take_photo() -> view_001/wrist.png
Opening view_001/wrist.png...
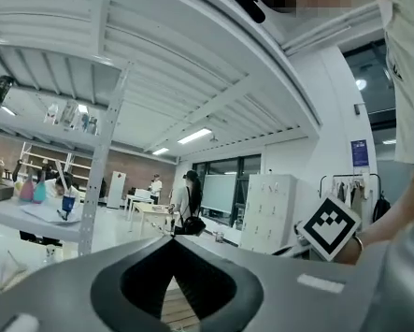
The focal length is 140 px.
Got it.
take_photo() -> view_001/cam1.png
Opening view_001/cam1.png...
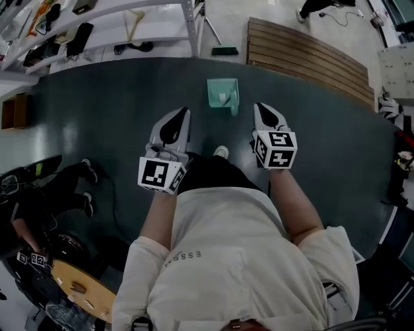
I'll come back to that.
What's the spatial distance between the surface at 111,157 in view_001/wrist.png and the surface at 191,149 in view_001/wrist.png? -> Around 3.07 meters
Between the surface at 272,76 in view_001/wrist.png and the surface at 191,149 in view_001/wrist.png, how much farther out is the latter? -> Around 3.73 meters
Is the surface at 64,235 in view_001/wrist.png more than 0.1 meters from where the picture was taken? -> Yep
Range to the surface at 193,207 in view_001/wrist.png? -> Around 1.67 meters
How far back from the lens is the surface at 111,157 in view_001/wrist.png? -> Around 4.53 meters
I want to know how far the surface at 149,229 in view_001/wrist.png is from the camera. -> Around 3.41 meters
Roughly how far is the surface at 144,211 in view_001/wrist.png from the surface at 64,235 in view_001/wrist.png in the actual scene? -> Around 2.20 meters
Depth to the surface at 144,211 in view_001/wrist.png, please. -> Around 2.38 meters
